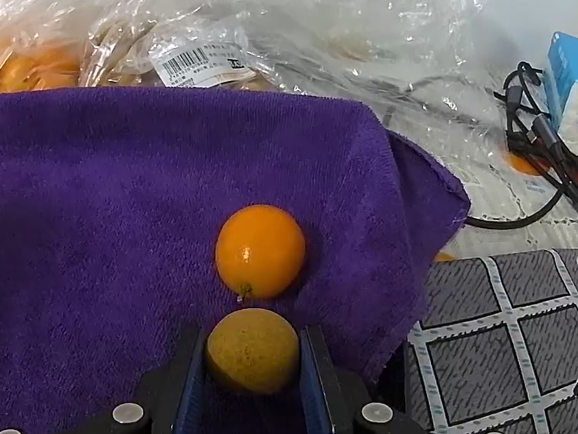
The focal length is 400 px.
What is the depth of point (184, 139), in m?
0.185
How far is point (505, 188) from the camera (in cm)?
19.0
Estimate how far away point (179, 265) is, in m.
0.155
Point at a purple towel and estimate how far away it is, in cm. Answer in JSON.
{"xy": [55, 223], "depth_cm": 16.9}
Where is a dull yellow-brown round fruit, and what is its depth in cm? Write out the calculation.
Pixel: (253, 349)
Edge pixels: (206, 351), (298, 351)
Apparent size = 298 - 206 = 92 px
Real size ≈ 2.6 cm
Depth = focal length * real size / apparent size = 400 * 2.6 / 92 = 11.3 cm
